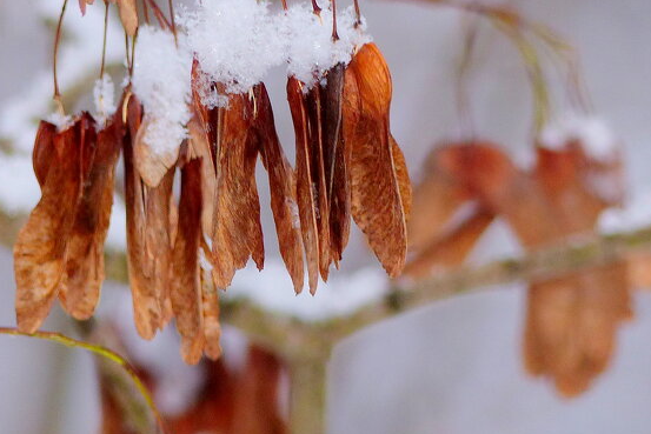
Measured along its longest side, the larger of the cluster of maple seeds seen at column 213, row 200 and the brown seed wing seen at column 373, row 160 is the cluster of maple seeds.
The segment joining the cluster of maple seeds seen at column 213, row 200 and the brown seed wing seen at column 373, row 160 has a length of three centimetres.
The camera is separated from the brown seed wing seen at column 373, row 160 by twenty centimetres.
